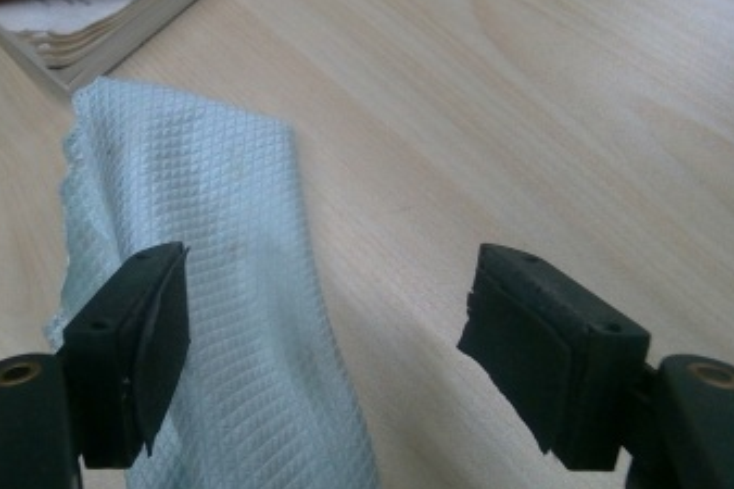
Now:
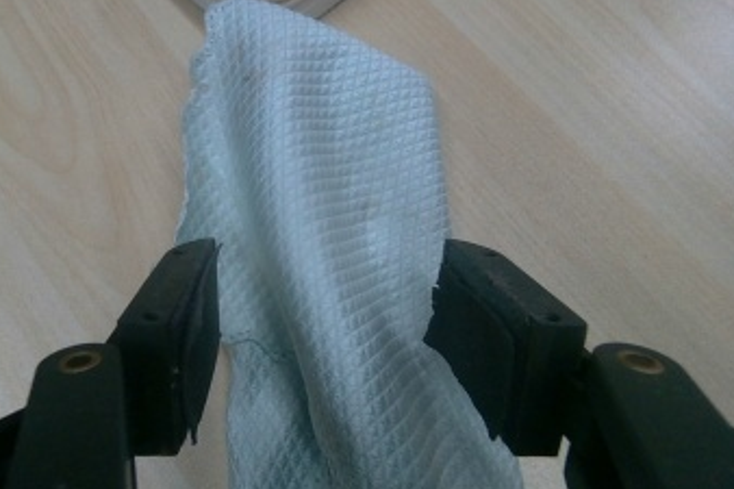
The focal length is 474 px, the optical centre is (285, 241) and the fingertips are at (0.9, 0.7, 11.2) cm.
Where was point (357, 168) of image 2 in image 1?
[222, 215]
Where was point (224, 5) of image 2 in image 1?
[89, 89]
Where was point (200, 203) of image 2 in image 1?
[88, 263]
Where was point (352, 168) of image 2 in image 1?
[218, 215]
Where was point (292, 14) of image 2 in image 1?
[150, 88]
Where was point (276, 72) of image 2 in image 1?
[133, 144]
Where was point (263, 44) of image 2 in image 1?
[121, 120]
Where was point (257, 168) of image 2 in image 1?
[119, 230]
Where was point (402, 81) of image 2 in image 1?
[258, 132]
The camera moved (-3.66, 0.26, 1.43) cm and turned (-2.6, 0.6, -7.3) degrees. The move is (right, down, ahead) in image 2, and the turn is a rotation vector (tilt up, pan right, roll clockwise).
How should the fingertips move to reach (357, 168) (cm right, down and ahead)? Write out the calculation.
In image 1: (222, 215)
Lens distortion: small
Without the rotation = (222, 215) rotated by (2.6, -0.6, 7.3) degrees = (222, 185)
Parallax in x = 222 - 357 = -135 px
Pixels from centre = 222 - 285 = -63 px
Depth = (focal length · move right - pixels from centre · move ahead) / parallax = (474 · (-3.66) - (-63) · 1.43) / (-135) = (-1734.84 - (-90.09)) / (-135) = -1644.75 / (-135) = 12.2 cm
Right of the camera = (x - centre x) · depth / focal length = (357 - 285) · 12.2 / 474 = 1.9 cm
Down from the camera = (y - centre y) · depth / focal length = (168 - 241) · 12.2 / 474 = -1.9 cm
Offset = (right, down, depth) - fingertips = (1.9, -1.9, 12.2) - (0.9, 0.7, 11.2) = (1.0, -2.6, 1.0) cm
Would the fingertips close on that exact spot? no
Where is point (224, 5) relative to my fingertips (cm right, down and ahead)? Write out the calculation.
In image 1: (89, 89)
Lens distortion: small
Without the rotation = (89, 89) rotated by (2.6, -0.6, 7.3) degrees = (103, 40)
Parallax in x = 103 - 224 = -121 px
Pixels from centre = 103 - 285 = -182 px
Depth = (focal length · move right - pixels from centre · move ahead) / parallax = (474 · (-3.66) - (-182) · 1.43) / (-121) = (-1734.84 - (-260.26)) / (-121) = -1474.58 / (-121) = 12.2 cm
Right of the camera = (x - centre x) · depth / focal length = (224 - 285) · 12.2 / 474 = -1.6 cm
Down from the camera = (y - centre y) · depth / focal length = (5 - 241) · 12.2 / 474 = -6.1 cm
Offset = (right, down, depth) - fingertips = (-1.6, -6.1, 12.2) - (0.9, 0.7, 11.2) = (-2.5, -6.8, 1.0) cm
Would the fingertips close on that exact spot? no
